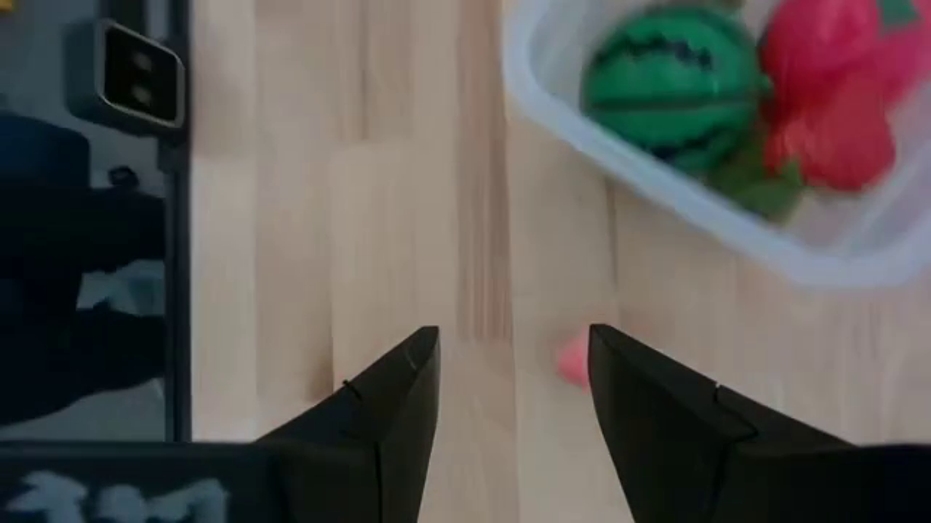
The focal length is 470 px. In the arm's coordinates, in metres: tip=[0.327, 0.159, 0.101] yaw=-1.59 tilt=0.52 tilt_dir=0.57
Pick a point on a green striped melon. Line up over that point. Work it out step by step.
Green striped melon: at (674, 80)
Spot straight below the gripper: (560, 321)
Error right in the image: about 0.042 m
Error up in the image: about 0.076 m
Image right, in the arm's axes = (cos(yaw), sin(yaw)) = (cos(-1.59), sin(-1.59)) = (-0.019, -1.000)
Image up, in the arm's axes = (-sin(yaw), cos(yaw)) = (1.000, -0.019)
Move = error right * image right + error up * image up = 0.042 * (-0.019, -1.000) + 0.076 * (1.000, -0.019) = (0.075, -0.043) m
New position = tip + move = (0.327, 0.159) + (0.075, -0.043) = (0.402, 0.116) m
Distance to move = sqrt(0.075^2 + (-0.043)^2) = 0.086 m
Lined up before moving (within 0.02 m)? 0.086 >= 0.02, so no
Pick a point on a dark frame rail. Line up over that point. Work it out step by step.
Dark frame rail: at (179, 276)
Spot straight below the gripper: (560, 321)
Error right in the image: about -0.202 m
Error up in the image: about 0.020 m
Image right, in the arm's axes = (cos(yaw), sin(yaw)) = (cos(-1.59), sin(-1.59)) = (-0.019, -1.000)
Image up, in the arm's axes = (-sin(yaw), cos(yaw)) = (1.000, -0.019)
Move = error right * image right + error up * image up = -0.202 * (-0.019, -1.000) + 0.020 * (1.000, -0.019) = (0.024, 0.202) m
New position = tip + move = (0.327, 0.159) + (0.024, 0.202) = (0.351, 0.361) m
Distance to move = sqrt(0.024^2 + 0.202^2) = 0.203 m
Lined up before moving (within 0.02 m)? 0.203 >= 0.02, so no
